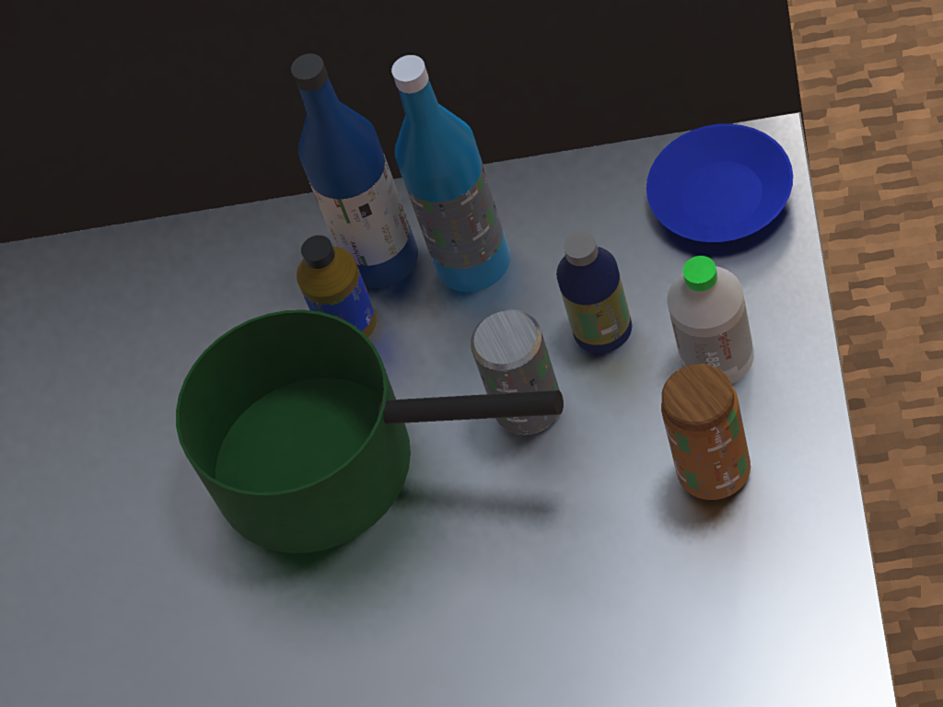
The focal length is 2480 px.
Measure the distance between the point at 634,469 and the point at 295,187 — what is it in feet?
3.085

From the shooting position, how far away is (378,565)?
2.291 metres

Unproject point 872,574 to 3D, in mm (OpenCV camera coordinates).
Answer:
(354, 196, 2188)

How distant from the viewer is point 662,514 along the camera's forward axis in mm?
2262

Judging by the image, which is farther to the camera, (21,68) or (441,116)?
(21,68)

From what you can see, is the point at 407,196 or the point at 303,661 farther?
the point at 407,196

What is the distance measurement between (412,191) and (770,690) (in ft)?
1.877

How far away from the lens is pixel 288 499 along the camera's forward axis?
2.226m

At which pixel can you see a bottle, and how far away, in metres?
[448,186], 2.299 metres

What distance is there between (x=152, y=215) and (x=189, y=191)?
7.0 cm

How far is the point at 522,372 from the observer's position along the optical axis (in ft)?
7.372

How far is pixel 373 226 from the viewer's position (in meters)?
2.384

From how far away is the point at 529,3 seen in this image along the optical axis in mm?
2838

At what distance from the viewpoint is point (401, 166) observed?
2.299 m

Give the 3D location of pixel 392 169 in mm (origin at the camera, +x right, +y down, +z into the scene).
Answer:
(-98, -228, 3079)

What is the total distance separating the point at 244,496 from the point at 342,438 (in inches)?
6.62

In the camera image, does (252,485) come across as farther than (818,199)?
No

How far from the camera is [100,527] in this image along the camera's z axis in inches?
93.46
